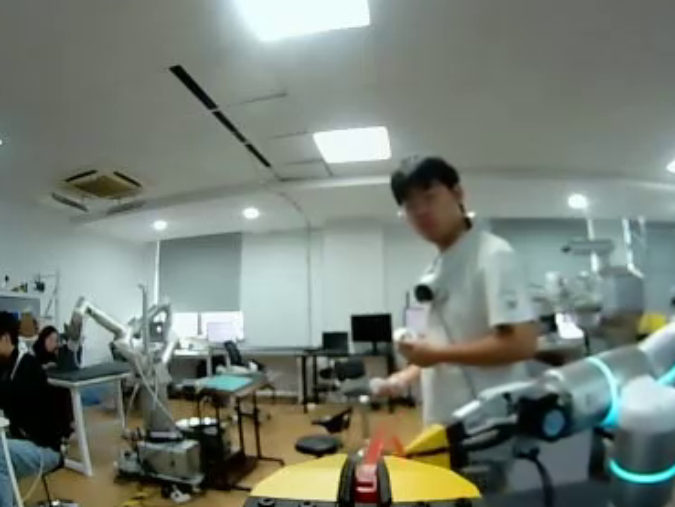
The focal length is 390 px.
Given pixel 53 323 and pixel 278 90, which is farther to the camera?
pixel 53 323

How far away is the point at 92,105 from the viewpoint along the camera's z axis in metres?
2.169

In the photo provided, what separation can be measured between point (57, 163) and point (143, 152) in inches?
36.53

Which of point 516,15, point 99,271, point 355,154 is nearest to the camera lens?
point 516,15

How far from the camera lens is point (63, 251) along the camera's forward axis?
416.0 cm

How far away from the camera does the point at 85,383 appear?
227.8cm

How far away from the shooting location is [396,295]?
512.3 centimetres

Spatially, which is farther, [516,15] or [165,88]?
[165,88]

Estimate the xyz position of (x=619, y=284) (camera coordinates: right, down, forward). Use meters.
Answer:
(1.785, 0.158, 1.993)

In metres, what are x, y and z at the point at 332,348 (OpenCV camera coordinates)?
(-0.077, 1.201, 4.810)

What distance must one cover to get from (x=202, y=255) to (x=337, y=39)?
14.441 ft

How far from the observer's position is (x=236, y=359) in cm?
402.0

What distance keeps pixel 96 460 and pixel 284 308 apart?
10.840ft

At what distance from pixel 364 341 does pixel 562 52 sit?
3815 mm

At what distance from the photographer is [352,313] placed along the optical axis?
516.8cm

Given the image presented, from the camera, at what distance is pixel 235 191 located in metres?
4.125

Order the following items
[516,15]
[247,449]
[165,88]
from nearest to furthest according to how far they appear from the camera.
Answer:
[516,15] → [165,88] → [247,449]

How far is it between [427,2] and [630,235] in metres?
4.941

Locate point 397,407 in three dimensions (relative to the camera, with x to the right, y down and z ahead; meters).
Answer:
(0.745, 1.932, 4.569)

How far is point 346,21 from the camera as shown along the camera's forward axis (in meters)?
1.655

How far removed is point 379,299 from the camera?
5.139 meters

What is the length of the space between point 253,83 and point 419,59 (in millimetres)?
1046

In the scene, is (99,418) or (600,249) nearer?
(600,249)
